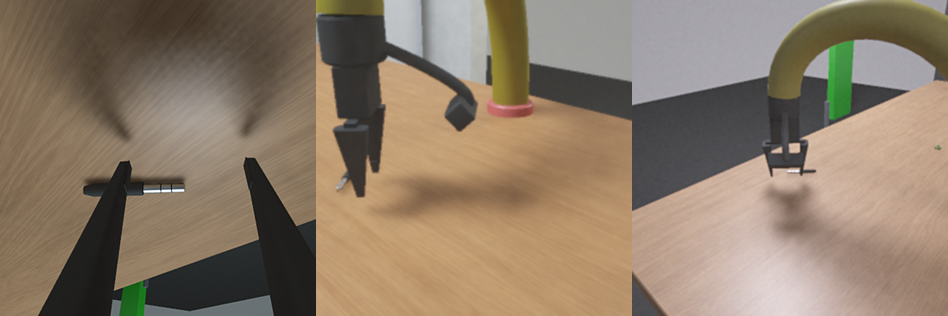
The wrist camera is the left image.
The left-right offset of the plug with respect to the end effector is 36 mm left.
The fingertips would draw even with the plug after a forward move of 7 mm.
